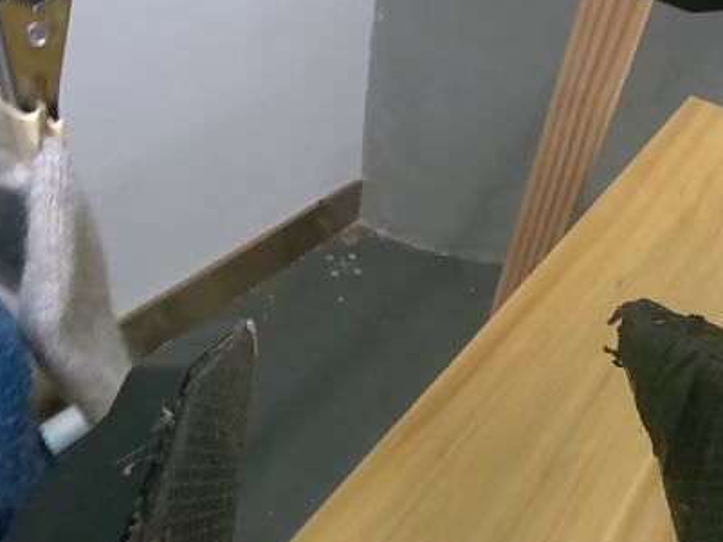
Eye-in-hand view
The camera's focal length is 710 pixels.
Prompt: I'd like the distance from the camera to pixel <417, 463>.
Response: about 29 cm

Prompt: Can you estimate how far pixel <417, 463> is from pixel <565, 456>?
Response: about 7 cm

Prompt: Can you see whether pixel <673, 416> or pixel <565, 456> is farther from the camera?
Response: pixel <565, 456>

